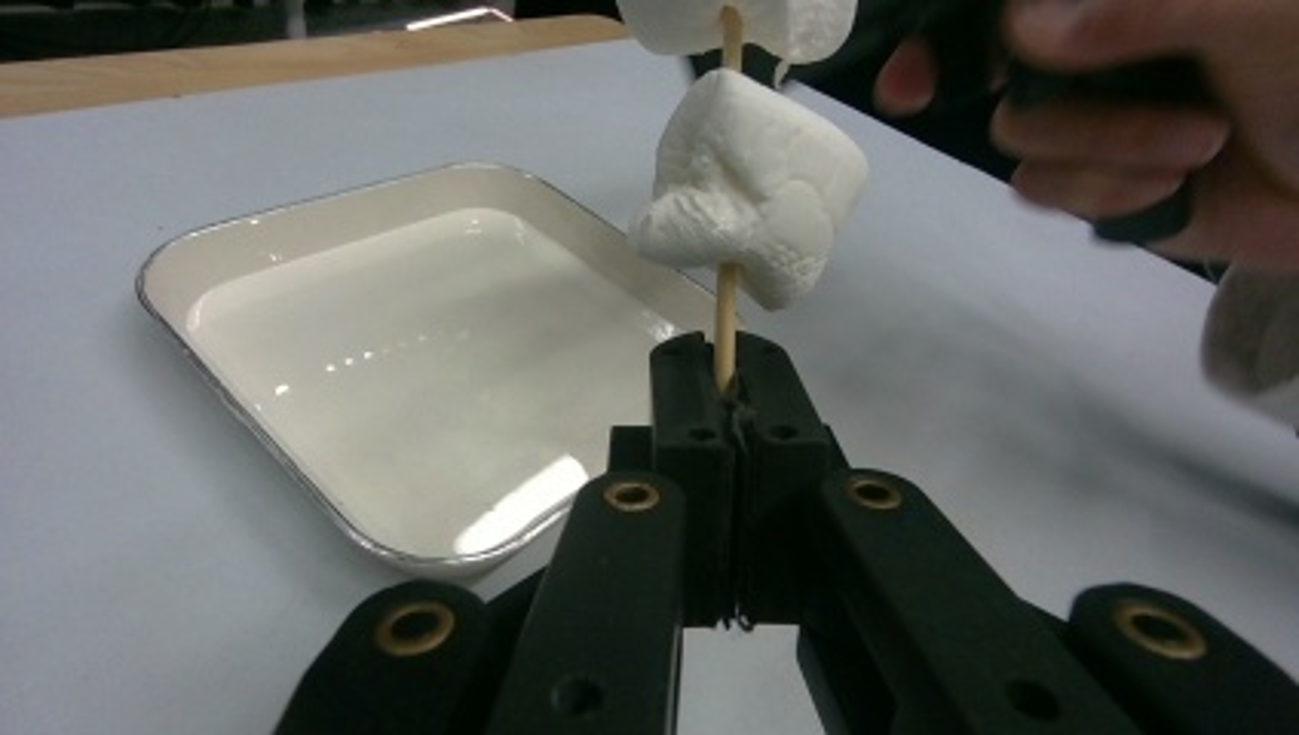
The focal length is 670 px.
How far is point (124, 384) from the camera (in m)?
0.184
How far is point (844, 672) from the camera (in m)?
0.067
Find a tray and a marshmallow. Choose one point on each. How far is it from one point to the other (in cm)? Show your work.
Tray: pixel (421, 316), depth ~ 22.9 cm
Marshmallow: pixel (761, 176), depth ~ 9.9 cm
Offset in the image plane ~ 9.6 cm
Depth offset = 22.9 - 9.9 = 13.0 cm
Total distance = sqrt(offset in the image plane**2 + depth offset**2) = sqrt(9.6**2 + 13.0**2) = 16.2 cm
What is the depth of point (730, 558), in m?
0.080
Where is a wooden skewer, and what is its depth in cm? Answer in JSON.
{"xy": [718, 356], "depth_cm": 10.1}
